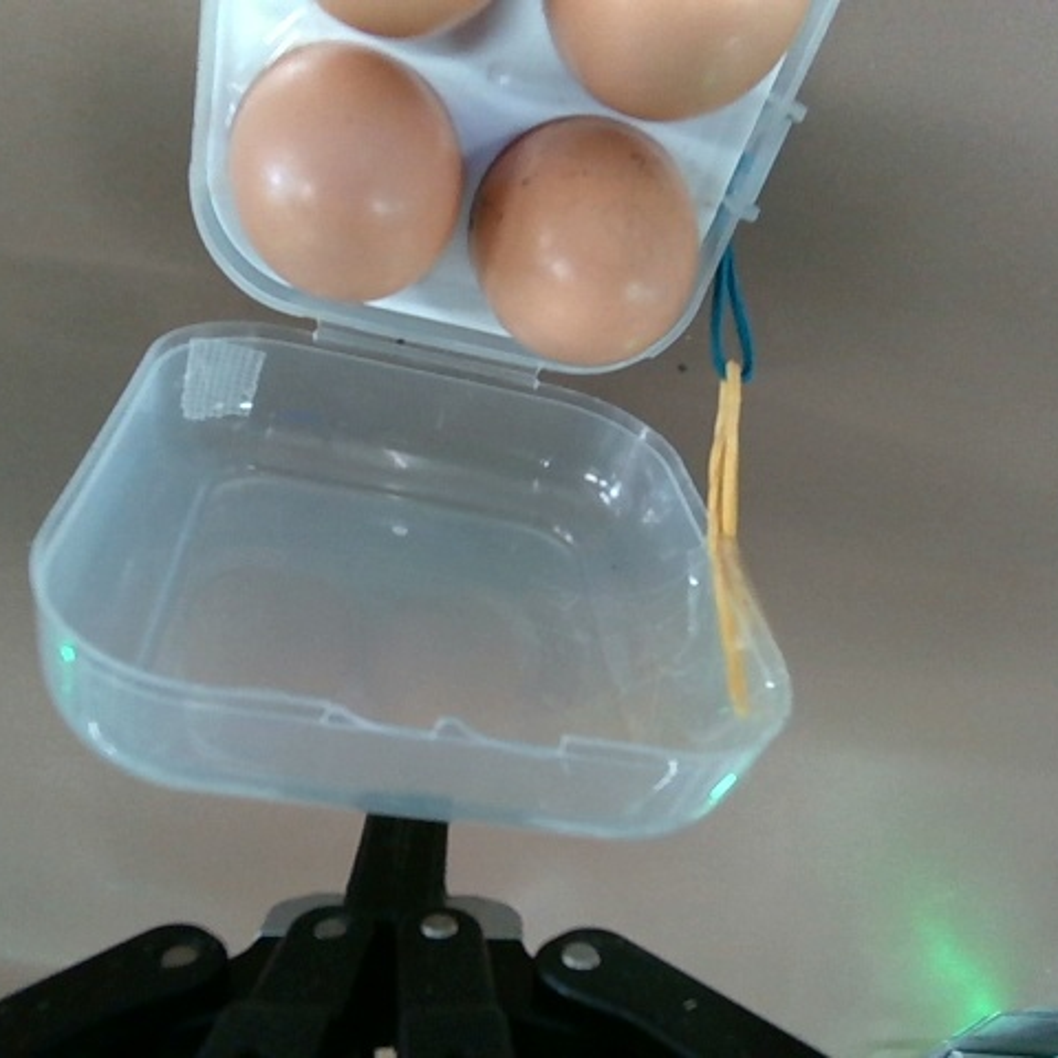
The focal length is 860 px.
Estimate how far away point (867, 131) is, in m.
0.194
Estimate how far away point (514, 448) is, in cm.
20.8
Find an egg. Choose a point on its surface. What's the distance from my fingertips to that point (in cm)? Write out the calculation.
Where the fingertips would meet: at (405, 861), depth ≈ 16.4 cm
Egg: at (342, 148), depth ≈ 14.4 cm
Ahead = object depth − fingertip depth = 14.4 − 16.4 = -2.0 cm
Right of the fingertips ≈ -0.9 cm
Down from the fingertips ≈ -12.8 cm
Total distance = √(ahead² + right² + down²) = √((-2.0)² + (-0.9)² + (-12.8)²) = 13.0 cm
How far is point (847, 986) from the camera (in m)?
0.504
